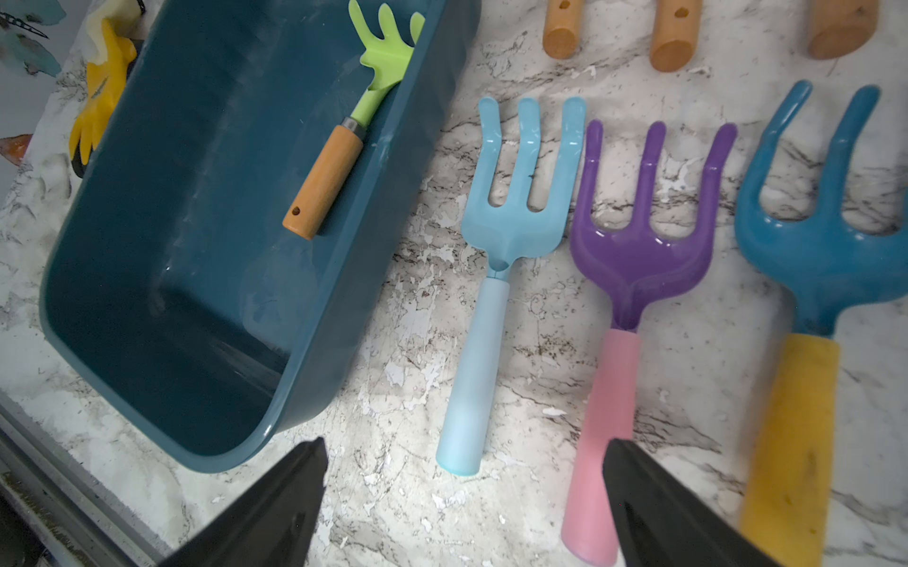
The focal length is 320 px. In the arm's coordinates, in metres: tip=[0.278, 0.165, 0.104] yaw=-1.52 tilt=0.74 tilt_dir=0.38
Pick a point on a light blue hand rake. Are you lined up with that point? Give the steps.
Light blue hand rake: at (509, 231)
Going straight down, the gripper lands at: (506, 413)
Gap right in the image ≈ 0.006 m
Gap up in the image ≈ 0.102 m
Image right, in the arm's axes = (cos(yaw), sin(yaw)) = (cos(-1.52), sin(-1.52)) = (0.051, -0.999)
Image up, in the arm's axes = (-sin(yaw), cos(yaw)) = (0.999, 0.051)
Move = gap right * image right + gap up * image up = 0.006 * (0.051, -0.999) + 0.102 * (0.999, 0.051) = (0.102, -0.001) m
Target = tip + move = (0.278, 0.165) + (0.102, -0.001) = (0.380, 0.164) m
Length of the move = sqrt(0.102^2 + (-0.001)^2) = 0.102 m
Lined up (within 0.02 m)? 0.102 >= 0.02, so no
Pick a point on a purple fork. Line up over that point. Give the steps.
Purple fork: at (644, 268)
Going straight down, the gripper lands at: (506, 413)
Gap right in the image ≈ 0.078 m
Gap up in the image ≈ 0.074 m
Image right, in the arm's axes = (cos(yaw), sin(yaw)) = (cos(-1.52), sin(-1.52)) = (0.051, -0.999)
Image up, in the arm's axes = (-sin(yaw), cos(yaw)) = (0.999, 0.051)
Move = gap right * image right + gap up * image up = 0.078 * (0.051, -0.999) + 0.074 * (0.999, 0.051) = (0.078, -0.074) m
Target = tip + move = (0.278, 0.165) + (0.078, -0.074) = (0.356, 0.091) m
Length of the move = sqrt(0.078^2 + (-0.074)^2) = 0.108 m
Lined up to begin with (within 0.02 m)? 0.108 >= 0.02, so no
